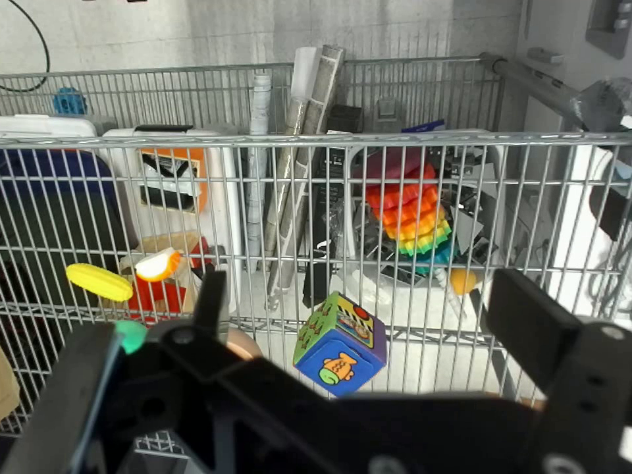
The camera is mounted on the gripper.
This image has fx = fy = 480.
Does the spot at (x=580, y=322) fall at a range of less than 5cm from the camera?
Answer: No.
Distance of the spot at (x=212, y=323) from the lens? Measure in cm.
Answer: ~12.5cm.
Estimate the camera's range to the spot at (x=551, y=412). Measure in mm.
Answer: ~85mm.
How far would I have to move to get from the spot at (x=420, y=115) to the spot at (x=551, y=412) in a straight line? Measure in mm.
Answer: ~1139mm.
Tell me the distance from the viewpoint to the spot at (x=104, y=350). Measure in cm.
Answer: ~10.5cm.
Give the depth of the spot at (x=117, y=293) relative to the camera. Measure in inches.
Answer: ~24.4in.
